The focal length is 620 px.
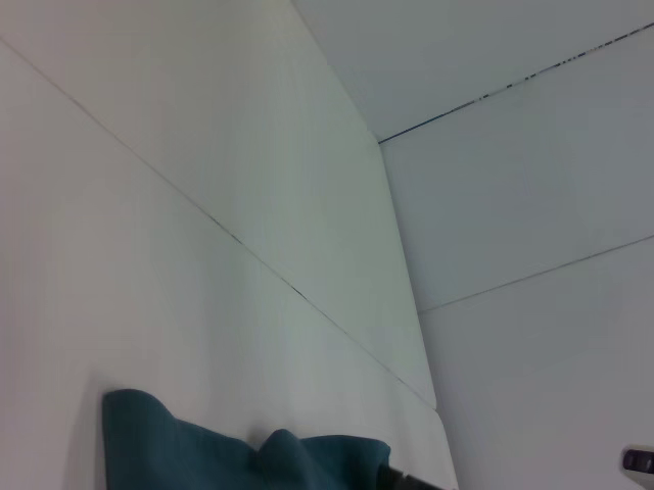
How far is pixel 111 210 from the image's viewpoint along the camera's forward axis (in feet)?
1.255

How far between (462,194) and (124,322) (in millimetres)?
873

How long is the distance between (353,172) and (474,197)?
258 mm

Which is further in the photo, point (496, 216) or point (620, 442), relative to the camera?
point (496, 216)

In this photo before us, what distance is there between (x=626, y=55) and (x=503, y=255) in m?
0.414

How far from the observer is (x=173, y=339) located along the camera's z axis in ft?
1.290

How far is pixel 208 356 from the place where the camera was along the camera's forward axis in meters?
0.423

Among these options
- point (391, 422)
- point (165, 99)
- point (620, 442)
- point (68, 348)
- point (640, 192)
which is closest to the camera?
point (68, 348)

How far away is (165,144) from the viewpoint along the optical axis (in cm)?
47.3

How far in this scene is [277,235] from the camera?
61.3 cm

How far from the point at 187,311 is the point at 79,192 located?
0.107m

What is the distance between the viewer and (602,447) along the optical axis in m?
0.860

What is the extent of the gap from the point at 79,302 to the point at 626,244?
0.864 metres

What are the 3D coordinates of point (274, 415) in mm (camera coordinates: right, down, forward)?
(-35, 128, 477)

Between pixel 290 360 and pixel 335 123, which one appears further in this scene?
pixel 335 123

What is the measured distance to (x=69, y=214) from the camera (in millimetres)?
346

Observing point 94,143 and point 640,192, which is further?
point 640,192

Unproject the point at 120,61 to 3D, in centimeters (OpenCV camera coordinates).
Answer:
(-14.6, -13.6, 45.6)

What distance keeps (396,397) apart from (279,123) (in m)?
0.371

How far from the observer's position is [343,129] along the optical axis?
40.81 inches

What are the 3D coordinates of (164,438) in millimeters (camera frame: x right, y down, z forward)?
(-83, 101, 331)

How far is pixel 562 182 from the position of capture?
3.443 ft

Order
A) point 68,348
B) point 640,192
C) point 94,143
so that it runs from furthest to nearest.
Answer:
point 640,192 > point 94,143 > point 68,348
